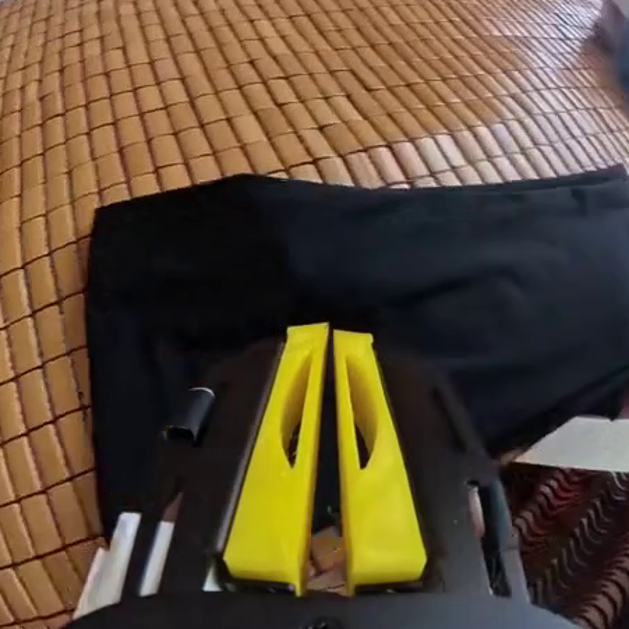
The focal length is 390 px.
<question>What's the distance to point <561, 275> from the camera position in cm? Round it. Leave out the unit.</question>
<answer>29</answer>
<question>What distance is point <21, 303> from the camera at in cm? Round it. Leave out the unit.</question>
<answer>25</answer>
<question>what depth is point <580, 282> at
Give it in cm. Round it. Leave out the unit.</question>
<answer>29</answer>
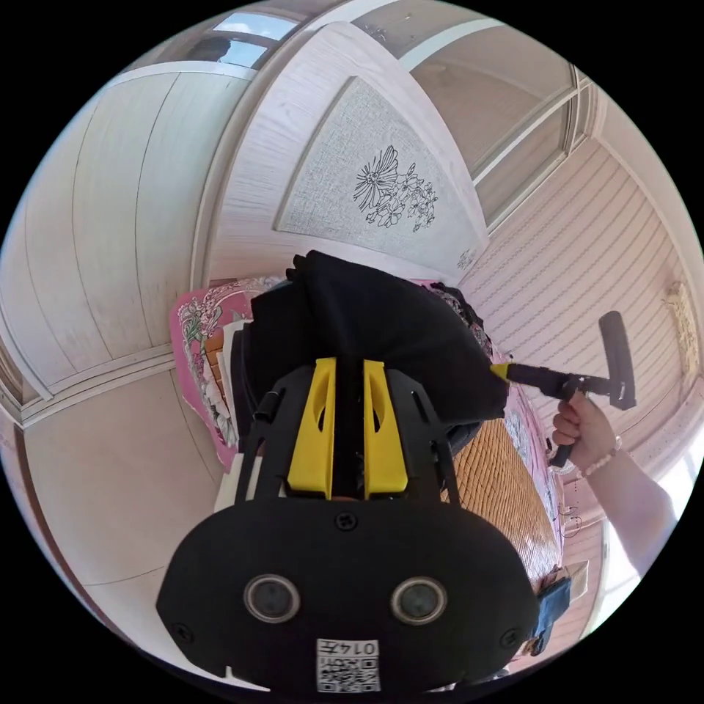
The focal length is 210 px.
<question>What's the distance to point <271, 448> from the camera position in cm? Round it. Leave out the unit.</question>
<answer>7</answer>
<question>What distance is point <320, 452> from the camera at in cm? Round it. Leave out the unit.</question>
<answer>7</answer>
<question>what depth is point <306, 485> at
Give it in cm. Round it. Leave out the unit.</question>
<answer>6</answer>
